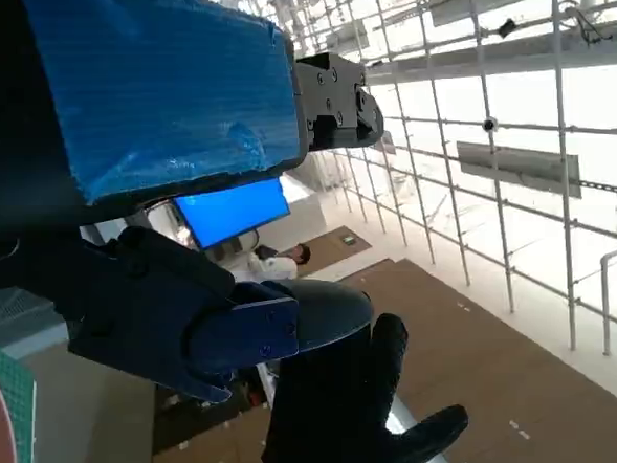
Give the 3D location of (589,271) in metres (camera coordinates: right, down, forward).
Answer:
(1.847, 0.265, 2.675)

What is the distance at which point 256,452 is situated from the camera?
2342 millimetres

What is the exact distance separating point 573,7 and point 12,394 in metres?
2.64

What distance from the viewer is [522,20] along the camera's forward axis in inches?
92.11

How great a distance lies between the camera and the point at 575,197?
8.420 ft

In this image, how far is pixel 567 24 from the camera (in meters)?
2.12

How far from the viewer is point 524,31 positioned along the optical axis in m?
2.36

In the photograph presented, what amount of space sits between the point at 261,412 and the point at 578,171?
2.45 m

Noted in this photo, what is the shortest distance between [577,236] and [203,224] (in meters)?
2.48

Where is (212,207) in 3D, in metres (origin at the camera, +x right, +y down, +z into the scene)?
(-0.316, -0.077, 1.349)

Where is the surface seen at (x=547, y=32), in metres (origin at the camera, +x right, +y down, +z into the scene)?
(1.294, -1.076, 2.232)

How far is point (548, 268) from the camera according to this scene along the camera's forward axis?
2.98m

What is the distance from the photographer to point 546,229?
2877 millimetres

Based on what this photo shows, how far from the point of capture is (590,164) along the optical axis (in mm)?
2380

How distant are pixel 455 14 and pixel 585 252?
5.897 feet

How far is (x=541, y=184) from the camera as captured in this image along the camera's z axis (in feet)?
9.02

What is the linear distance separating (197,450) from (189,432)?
0.16 metres
